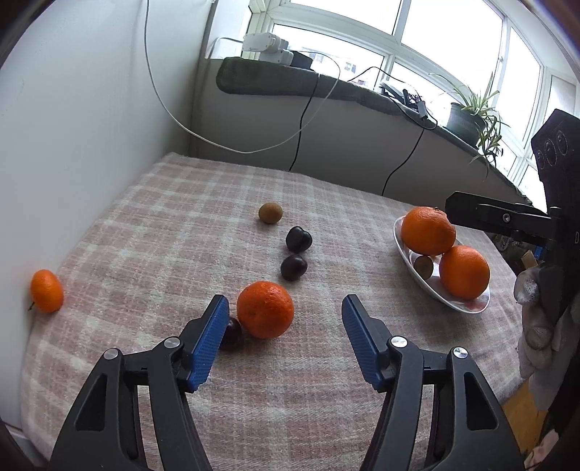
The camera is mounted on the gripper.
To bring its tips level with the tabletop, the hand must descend five centimetres.
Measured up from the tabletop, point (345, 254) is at zero centimetres.
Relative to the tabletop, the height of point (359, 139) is seven centimetres.
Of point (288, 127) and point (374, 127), point (374, 127) is higher.
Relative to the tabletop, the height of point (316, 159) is zero centimetres.
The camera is fifteen centimetres above the tabletop.
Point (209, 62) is eighteen centimetres above the tabletop.
